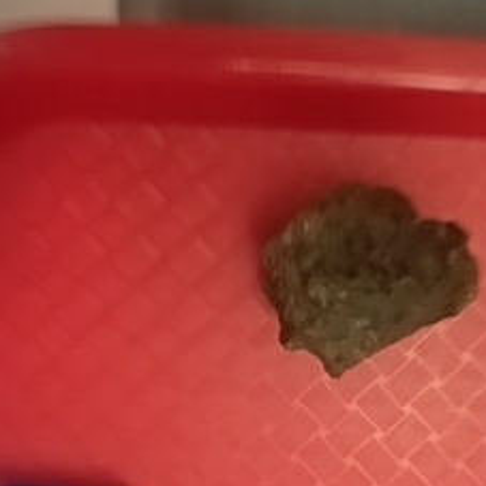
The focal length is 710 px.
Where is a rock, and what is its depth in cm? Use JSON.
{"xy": [367, 277], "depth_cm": 13.5}
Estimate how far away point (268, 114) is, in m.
0.158
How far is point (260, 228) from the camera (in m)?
0.163
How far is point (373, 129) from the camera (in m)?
0.162
